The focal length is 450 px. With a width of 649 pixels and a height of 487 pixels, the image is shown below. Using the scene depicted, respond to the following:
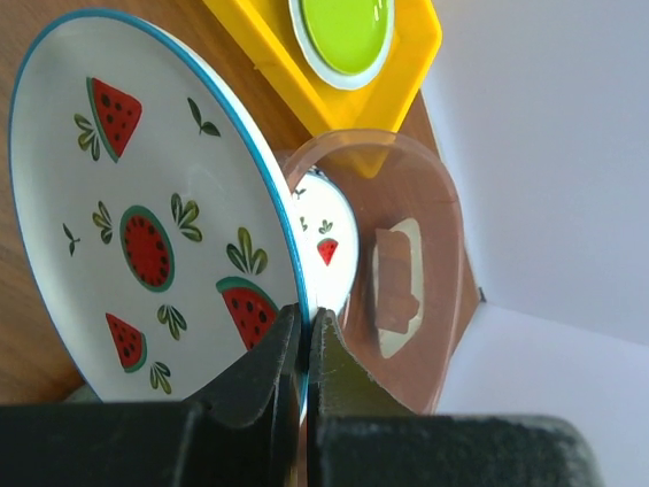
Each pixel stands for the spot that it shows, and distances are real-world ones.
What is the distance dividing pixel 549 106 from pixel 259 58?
0.439 metres

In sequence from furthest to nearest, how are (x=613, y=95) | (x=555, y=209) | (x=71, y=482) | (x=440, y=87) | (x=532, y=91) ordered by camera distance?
(x=555, y=209), (x=440, y=87), (x=532, y=91), (x=613, y=95), (x=71, y=482)

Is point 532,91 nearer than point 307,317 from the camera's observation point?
No

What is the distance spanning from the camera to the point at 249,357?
0.322 ft

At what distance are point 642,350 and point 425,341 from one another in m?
0.615

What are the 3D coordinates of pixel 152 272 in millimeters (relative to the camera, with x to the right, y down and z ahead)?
(-79, 13, 205)

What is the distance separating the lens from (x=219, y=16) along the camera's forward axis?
1.343 ft

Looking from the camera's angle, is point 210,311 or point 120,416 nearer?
point 120,416

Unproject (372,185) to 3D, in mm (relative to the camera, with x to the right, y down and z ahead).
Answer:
(60, -72, 558)

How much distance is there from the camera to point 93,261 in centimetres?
23.2

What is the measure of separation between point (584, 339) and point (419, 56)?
2.424 ft

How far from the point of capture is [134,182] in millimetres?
189

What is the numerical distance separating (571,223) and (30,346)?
2.615ft

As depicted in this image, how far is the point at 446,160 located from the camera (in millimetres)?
823

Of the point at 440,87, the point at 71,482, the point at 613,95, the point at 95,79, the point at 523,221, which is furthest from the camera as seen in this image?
the point at 523,221

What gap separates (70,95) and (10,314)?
0.233 m

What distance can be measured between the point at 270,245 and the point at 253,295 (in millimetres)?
25

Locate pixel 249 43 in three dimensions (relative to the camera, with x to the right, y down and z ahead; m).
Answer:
(-0.070, -0.188, 0.420)

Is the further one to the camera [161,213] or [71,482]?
[161,213]

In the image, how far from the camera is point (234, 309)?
0.174m

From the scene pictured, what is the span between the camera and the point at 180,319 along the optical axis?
0.666 feet

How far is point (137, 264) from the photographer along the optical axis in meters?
0.211

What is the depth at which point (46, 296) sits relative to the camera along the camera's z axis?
9.75 inches
